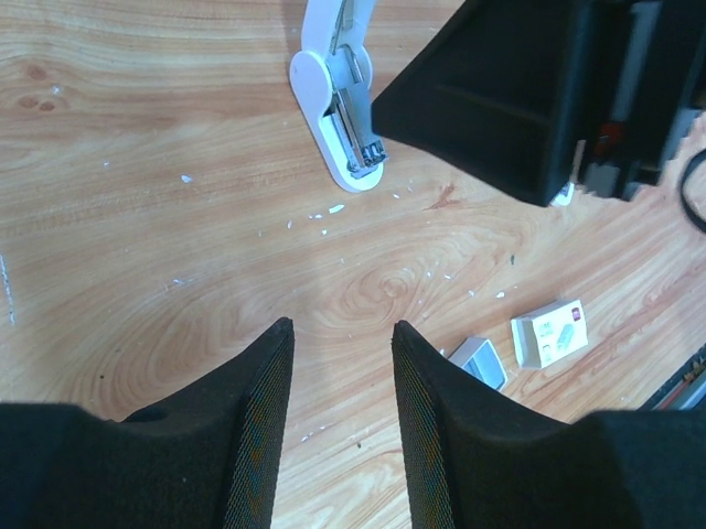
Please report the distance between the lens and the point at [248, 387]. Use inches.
3.5 in.
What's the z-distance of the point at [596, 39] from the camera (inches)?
4.5 in.
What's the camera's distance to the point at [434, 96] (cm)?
15.9 cm.
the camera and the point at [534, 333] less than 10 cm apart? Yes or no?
No.
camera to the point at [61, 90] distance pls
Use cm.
16.1 cm.
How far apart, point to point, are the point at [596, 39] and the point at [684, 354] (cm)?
42.8 cm.
